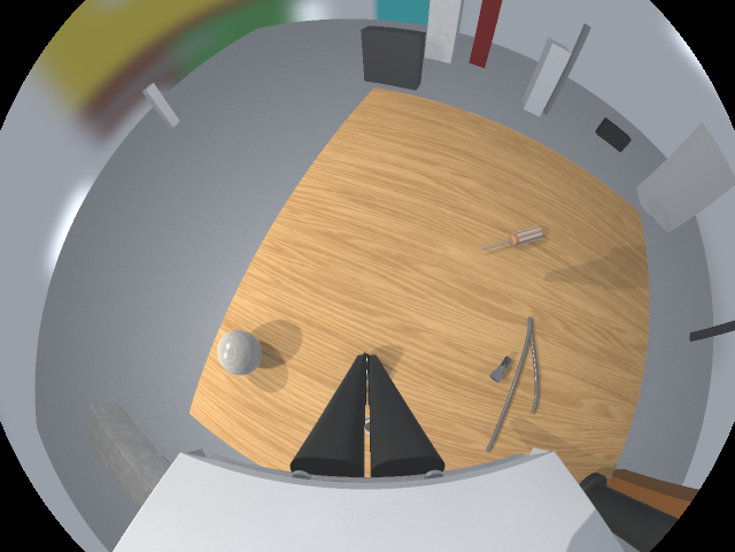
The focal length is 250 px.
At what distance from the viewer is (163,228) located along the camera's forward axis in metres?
1.339

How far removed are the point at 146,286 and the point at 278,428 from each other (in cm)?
169.7

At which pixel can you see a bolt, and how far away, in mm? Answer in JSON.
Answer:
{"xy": [501, 369], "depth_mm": 262}

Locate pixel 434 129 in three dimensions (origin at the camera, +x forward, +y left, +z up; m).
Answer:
(0.403, -0.129, 0.281)

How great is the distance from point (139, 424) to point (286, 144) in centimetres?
221.7

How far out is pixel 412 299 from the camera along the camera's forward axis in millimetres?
308

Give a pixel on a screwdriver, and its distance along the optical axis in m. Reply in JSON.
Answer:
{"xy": [521, 237], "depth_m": 0.308}

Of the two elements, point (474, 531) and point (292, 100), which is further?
point (292, 100)

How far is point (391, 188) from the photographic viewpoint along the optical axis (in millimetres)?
361

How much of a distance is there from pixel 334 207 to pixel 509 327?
0.302 m

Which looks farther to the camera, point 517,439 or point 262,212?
point 262,212

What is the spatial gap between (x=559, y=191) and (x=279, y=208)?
130.7 cm

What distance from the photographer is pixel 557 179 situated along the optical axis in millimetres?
363

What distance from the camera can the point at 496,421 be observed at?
0.252 m

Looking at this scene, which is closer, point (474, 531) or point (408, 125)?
point (474, 531)

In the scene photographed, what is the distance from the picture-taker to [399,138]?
0.396 meters

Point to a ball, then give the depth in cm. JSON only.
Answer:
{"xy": [239, 352], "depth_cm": 24.4}

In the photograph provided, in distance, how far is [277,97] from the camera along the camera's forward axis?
170.4cm

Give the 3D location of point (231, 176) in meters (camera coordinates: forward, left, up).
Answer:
(1.418, 0.937, 0.684)

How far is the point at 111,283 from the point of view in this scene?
1239 mm
